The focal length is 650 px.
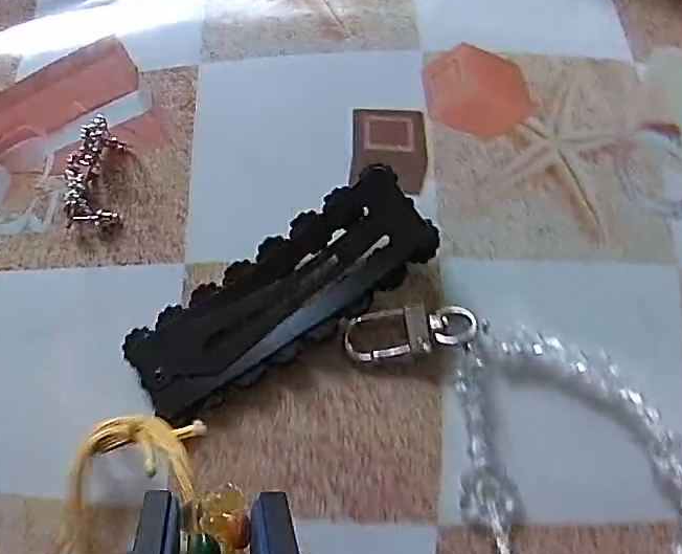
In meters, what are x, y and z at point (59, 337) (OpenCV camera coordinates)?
(-0.076, 0.016, 0.162)

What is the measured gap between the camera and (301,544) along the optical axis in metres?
0.141

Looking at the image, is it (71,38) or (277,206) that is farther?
(71,38)

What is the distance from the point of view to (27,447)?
152 millimetres

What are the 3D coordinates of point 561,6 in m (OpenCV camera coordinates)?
(0.072, -0.085, 0.183)

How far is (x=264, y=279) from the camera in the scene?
0.155m

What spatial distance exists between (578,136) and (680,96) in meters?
0.041

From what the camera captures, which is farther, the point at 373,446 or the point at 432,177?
the point at 432,177

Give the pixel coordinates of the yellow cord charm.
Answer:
[160, 477]

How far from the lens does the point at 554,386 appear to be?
0.149m

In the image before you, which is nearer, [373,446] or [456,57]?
[373,446]

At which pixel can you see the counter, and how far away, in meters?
(312,435), 0.149 meters

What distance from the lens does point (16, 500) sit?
0.148 meters

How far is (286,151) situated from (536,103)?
0.237 feet

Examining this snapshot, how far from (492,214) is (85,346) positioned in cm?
11.2

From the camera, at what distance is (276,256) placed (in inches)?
6.11

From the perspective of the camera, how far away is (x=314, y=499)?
0.474 feet

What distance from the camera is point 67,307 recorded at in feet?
0.538

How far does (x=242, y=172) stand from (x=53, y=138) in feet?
0.207
